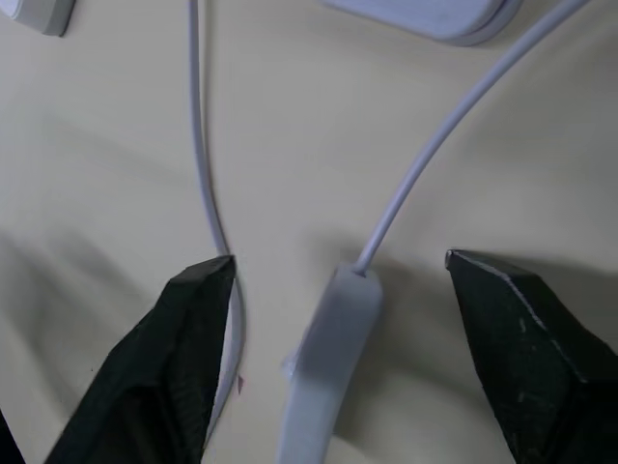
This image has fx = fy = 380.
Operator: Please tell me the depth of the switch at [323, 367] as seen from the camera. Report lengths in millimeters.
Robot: 99 mm.
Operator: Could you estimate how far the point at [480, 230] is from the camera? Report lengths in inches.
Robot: 3.9 in.
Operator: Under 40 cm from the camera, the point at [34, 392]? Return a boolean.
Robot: True
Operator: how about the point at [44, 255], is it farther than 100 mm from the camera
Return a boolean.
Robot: True
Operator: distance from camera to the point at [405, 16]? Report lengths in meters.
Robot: 0.099 m.
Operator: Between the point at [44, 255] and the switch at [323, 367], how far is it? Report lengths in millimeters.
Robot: 229 mm.
